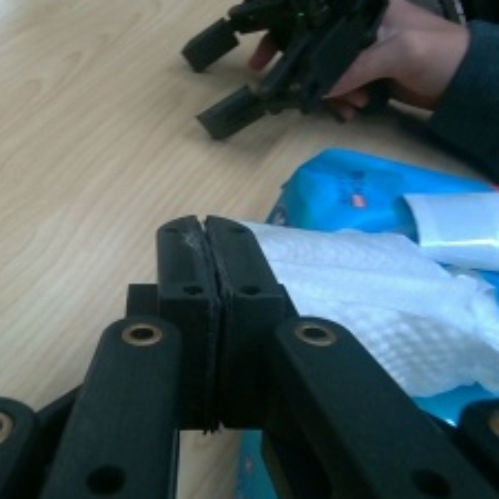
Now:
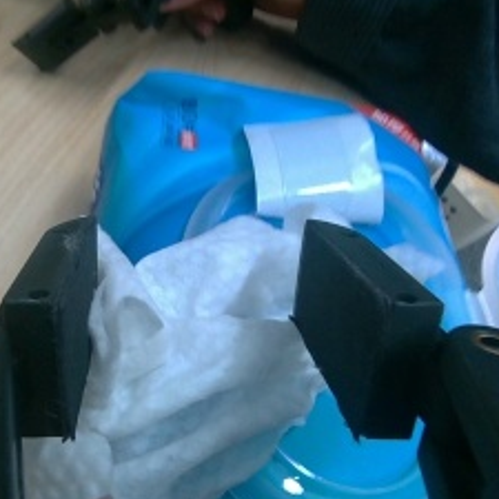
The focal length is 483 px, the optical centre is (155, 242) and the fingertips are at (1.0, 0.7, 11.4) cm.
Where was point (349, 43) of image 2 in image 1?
[479, 132]
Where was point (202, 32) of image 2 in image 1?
[344, 115]
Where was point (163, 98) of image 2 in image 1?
[337, 169]
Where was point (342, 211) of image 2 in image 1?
[488, 262]
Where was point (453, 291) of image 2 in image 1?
out of view
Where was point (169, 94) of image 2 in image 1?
[342, 166]
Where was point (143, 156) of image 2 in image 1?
[324, 211]
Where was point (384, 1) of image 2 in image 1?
out of view
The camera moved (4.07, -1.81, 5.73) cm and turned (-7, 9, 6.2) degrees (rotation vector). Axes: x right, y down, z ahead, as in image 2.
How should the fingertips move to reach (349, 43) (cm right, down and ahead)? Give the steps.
Match in image 1: (479, 132)
Lens distortion: small, but there's too little parallax to triangulate reliably
Estimated depth ≈ 27.4 cm
Right of the camera = (x - centre x) * depth / focal length = (349 - 155) * 27.4 / 483 = 11.0 cm
Down from the camera = (y - centre y) * depth / focal length = (43 - 242) * 27.4 / 483 = -11.3 cm
Offset = (right, down, depth) - fingertips = (11.0, -11.3, 27.4) - (1.0, 0.7, 11.4) = (10.0, -12.0, 16.0) cm
If I closed now, would that point be between the fingertips? no
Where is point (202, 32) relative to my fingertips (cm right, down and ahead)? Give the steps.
Match in image 1: (344, 115)
Lens distortion: small
Corrected for the turn = (344, 115) rotated by (7, -9, -6.2) degrees = (249, 41)
Shift in x = 249 - 202 = 47 px
Pixels from centre = 249 - 155 = 94 px
Depth = (focal length * move right - pixels from centre * move ahead) / shift = (483 * 4.07 - 94 * 5.73) / 47 = (1965.81 - 538.62) / 47 = 1427.19 / 47 = 30.4 cm
Right of the camera = (x - centre x) * depth / focal length = (202 - 155) * 30.4 / 483 = 3.0 cm
Down from the camera = (y - centre y) * depth / focal length = (32 - 242) * 30.4 / 483 = -13.2 cm
Offset = (right, down, depth) - fingertips = (3.0, -13.2, 30.4) - (1.0, 0.7, 11.4) = (2.0, -13.9, 19.0) cm
If I closed now, would that point be between the fingertips? no
